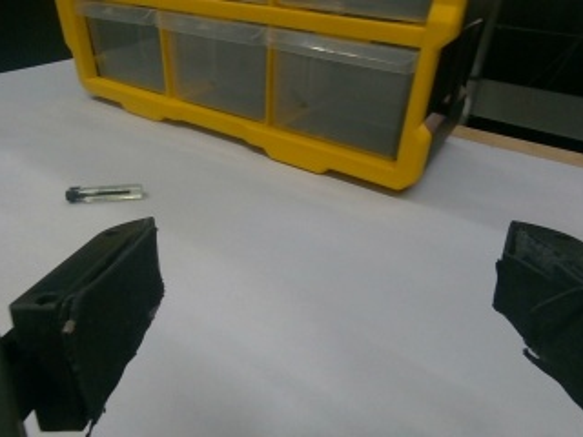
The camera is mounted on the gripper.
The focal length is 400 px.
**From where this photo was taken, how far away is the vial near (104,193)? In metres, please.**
~0.281 metres.

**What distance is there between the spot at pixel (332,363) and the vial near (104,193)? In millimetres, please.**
~200 millimetres.

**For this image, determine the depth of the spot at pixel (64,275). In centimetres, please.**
~6.7 centimetres.

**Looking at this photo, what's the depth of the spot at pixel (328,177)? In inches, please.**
~12.9 inches.

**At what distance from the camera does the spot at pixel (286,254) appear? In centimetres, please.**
~24.5 centimetres.

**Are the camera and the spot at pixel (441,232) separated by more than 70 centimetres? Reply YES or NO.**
NO.

